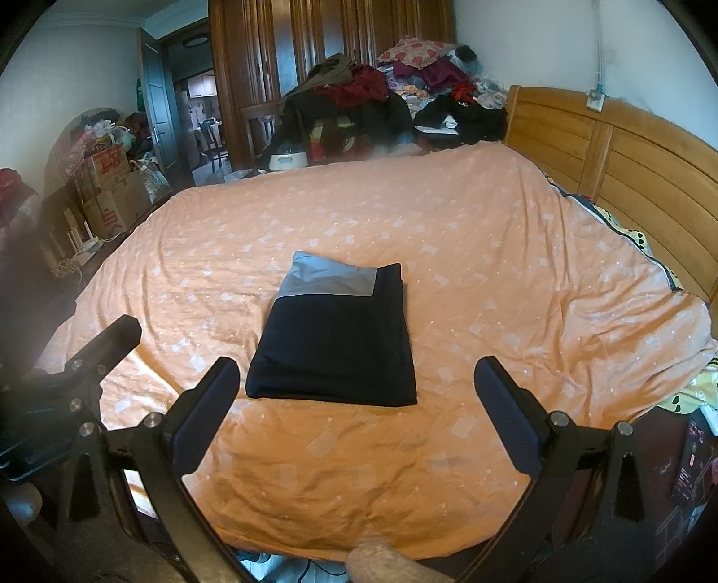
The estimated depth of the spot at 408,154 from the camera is 148.1 centimeters.
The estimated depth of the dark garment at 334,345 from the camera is 45.6 centimeters.
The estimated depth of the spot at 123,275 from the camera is 69.6 centimeters.
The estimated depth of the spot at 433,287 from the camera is 58.8 centimeters.
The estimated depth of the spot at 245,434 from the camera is 34.0 centimeters.
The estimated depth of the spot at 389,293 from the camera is 54.4 centimeters.
